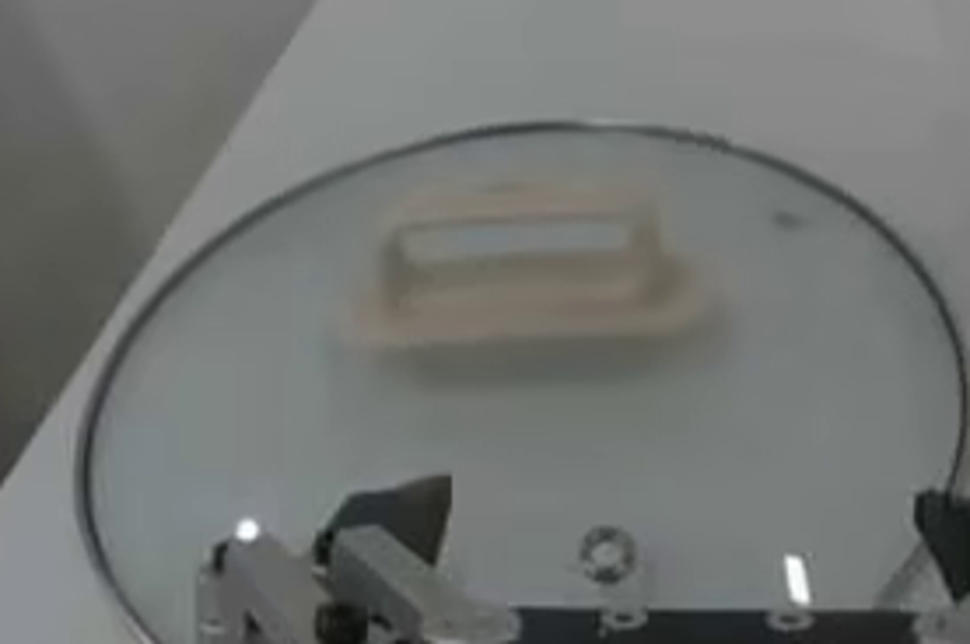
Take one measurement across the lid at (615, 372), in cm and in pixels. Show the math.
Real size ≈ 27.9 cm
Edge pixels: (89, 419), (961, 342)
Size in the image = √((961 - 89)² + (419 - 342)²) = 875 px
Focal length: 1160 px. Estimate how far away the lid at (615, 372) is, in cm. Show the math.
Depth = focal length × real size / size in the image = 1160 × 27.9 / 875 = 37.0 cm
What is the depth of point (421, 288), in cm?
35.9
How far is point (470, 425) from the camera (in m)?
0.350
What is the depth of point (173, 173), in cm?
77.1
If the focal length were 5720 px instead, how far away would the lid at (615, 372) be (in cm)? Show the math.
Depth = focal length × real size / size in the image = 5720 × 27.9 / 875 = 182.4 cm
